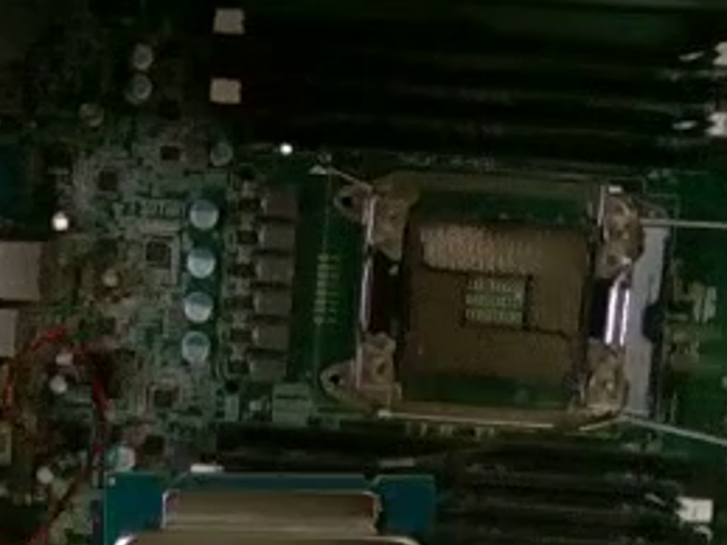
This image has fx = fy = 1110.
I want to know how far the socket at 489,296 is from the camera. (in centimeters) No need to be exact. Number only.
36
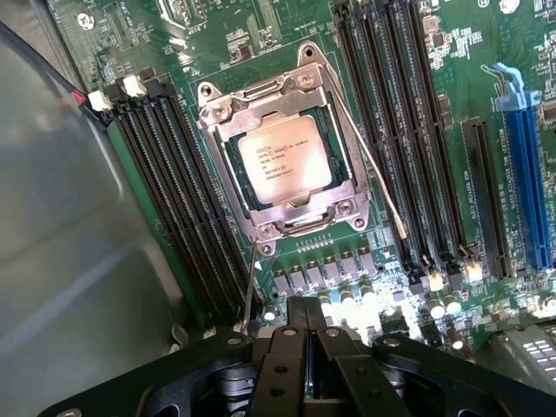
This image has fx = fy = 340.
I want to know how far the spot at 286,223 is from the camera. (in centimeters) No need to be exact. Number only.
20
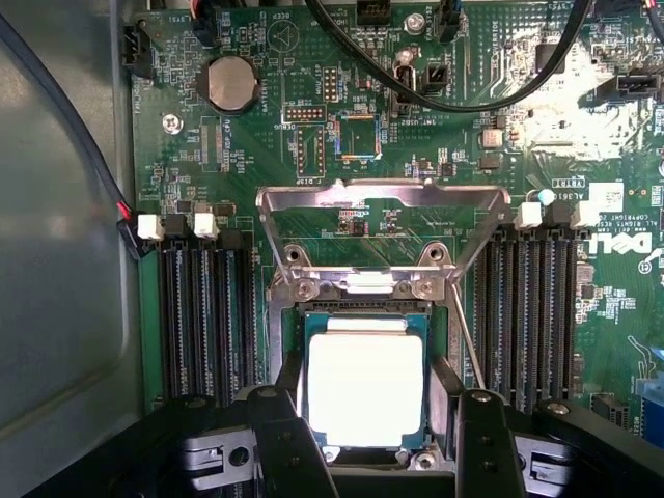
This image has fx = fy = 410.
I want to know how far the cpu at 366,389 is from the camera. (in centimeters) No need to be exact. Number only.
14
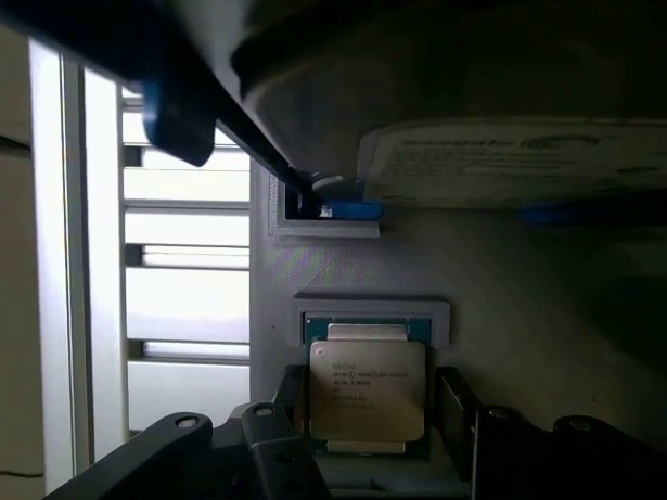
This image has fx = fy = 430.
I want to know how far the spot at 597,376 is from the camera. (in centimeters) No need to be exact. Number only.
16
